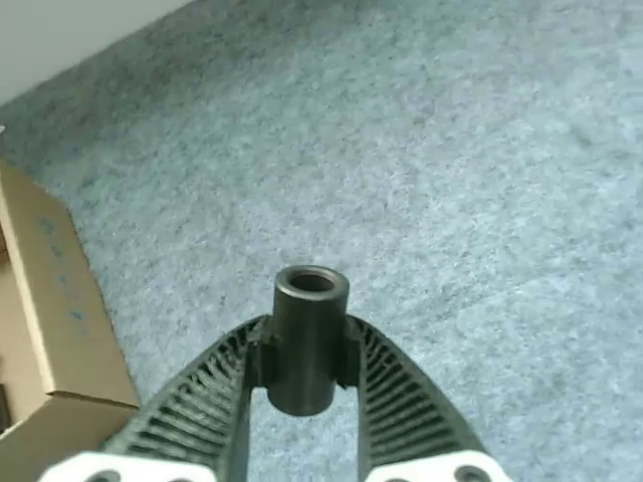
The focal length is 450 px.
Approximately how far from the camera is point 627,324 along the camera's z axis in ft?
0.536

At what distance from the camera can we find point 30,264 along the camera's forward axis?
0.206 meters

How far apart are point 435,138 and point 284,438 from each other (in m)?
0.153

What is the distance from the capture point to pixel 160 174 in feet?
0.893

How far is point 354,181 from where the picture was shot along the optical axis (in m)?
0.227

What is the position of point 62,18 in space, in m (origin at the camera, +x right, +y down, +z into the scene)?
(-0.195, -0.161, 0.326)

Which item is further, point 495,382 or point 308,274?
point 495,382

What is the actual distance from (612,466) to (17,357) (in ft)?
0.906

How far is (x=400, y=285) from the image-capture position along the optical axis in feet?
0.642

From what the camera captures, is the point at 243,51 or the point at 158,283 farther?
the point at 243,51

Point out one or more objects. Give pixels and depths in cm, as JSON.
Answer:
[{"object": "dark sleeve", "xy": [309, 301], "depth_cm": 10.2}, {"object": "grey carpet", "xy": [483, 151], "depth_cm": 21.2}]

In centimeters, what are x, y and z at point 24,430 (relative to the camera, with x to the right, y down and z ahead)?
(-11.5, 7.1, 16.8)

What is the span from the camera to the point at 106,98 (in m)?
0.321

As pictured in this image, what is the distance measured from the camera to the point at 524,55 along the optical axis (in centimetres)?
22.8

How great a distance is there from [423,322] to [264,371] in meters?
0.092

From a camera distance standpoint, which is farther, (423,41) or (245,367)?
(423,41)

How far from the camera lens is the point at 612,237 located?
0.584 feet

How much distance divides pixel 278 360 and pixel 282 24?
25.4 cm
